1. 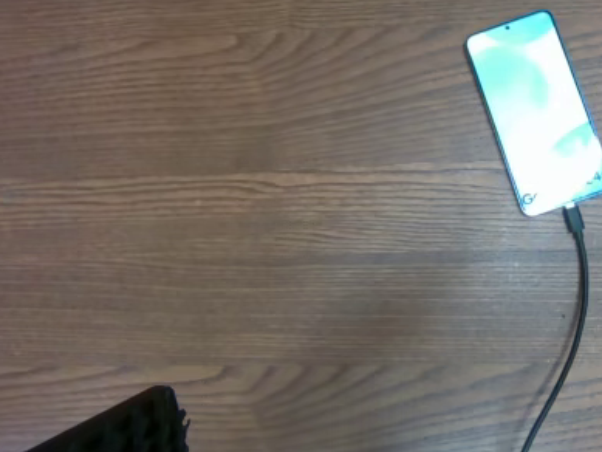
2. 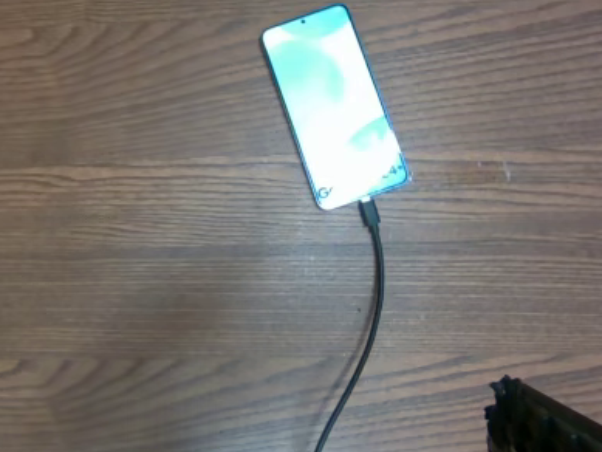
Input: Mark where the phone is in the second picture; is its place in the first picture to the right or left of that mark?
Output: right
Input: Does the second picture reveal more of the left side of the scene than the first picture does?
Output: no
